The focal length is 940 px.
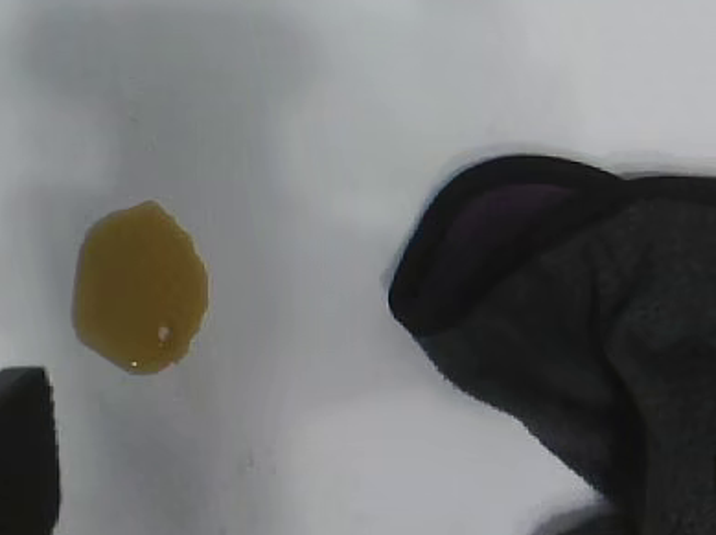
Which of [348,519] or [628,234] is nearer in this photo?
[628,234]

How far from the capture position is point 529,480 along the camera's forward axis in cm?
27.2

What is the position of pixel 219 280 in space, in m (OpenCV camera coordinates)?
(-0.044, 0.004, 0.303)

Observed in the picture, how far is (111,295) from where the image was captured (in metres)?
0.309

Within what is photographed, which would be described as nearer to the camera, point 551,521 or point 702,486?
point 702,486

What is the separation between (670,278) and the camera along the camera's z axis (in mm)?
249

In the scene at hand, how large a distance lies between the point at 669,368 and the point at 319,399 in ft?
0.343

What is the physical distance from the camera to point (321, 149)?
0.965 ft

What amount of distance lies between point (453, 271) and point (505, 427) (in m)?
0.047

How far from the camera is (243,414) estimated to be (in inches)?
11.78

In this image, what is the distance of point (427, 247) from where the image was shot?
0.905ft

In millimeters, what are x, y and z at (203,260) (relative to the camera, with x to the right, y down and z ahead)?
(-50, -2, 305)

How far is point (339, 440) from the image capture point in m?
0.289

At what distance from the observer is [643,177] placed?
0.264 metres

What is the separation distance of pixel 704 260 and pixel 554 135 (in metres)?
0.055

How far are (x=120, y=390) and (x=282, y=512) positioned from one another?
6.6cm

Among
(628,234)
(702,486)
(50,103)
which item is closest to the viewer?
(702,486)

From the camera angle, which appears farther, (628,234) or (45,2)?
(45,2)

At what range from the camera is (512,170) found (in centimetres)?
27.0

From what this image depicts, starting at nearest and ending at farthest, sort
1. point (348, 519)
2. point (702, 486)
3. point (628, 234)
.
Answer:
point (702, 486) → point (628, 234) → point (348, 519)

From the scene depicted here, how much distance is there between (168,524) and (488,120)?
16.1cm

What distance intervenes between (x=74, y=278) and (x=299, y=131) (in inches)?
3.61

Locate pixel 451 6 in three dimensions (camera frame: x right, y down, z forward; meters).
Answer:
(0.029, -0.080, 0.283)
